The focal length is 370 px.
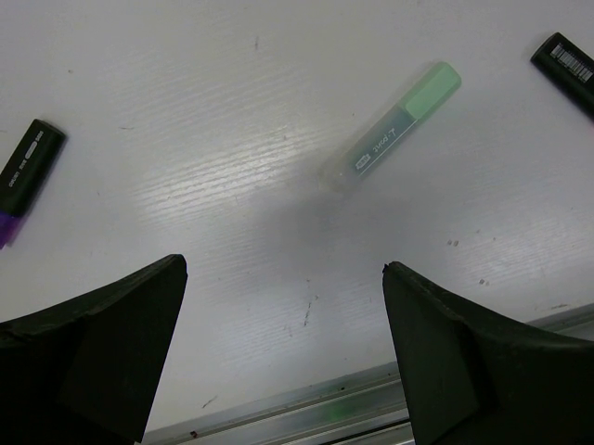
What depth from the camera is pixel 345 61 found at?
0.265 metres

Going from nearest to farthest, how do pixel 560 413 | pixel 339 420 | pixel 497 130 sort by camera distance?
pixel 560 413 → pixel 497 130 → pixel 339 420

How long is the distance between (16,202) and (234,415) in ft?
0.806

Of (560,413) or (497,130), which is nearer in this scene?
(560,413)

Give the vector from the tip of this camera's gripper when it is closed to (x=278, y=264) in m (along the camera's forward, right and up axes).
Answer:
(0.140, -0.008, -0.014)

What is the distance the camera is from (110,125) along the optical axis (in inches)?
10.80

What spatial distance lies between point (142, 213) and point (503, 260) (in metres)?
0.287

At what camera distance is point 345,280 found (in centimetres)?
29.0

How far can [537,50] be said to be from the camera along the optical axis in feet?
0.843

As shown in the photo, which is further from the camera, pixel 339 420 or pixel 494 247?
pixel 339 420

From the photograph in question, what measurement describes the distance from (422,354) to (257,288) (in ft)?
0.662

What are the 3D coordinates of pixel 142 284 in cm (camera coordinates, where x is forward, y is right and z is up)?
(11.1, -4.7, -1.8)

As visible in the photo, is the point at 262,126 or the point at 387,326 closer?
the point at 262,126

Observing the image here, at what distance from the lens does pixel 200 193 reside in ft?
0.923

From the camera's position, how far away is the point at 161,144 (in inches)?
10.87

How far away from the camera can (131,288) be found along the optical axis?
105mm

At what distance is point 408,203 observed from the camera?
0.280 metres

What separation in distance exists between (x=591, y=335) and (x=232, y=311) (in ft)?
0.965

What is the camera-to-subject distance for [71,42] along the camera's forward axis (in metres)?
0.265

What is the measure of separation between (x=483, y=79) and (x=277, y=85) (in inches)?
5.94

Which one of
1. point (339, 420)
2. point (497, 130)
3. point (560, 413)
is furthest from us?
point (339, 420)

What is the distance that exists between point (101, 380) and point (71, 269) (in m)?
0.245

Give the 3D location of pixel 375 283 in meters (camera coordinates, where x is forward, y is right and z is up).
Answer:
(0.291, 0.062, -0.046)

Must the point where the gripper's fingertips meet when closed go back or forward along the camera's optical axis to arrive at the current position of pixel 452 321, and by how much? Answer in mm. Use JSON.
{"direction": "back", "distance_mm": 66}

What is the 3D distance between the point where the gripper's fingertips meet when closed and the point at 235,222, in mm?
143

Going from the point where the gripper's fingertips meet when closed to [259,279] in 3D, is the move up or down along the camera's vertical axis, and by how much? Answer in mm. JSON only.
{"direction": "down", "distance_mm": 26}

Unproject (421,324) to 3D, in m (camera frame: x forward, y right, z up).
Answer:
(0.104, 0.036, -0.028)
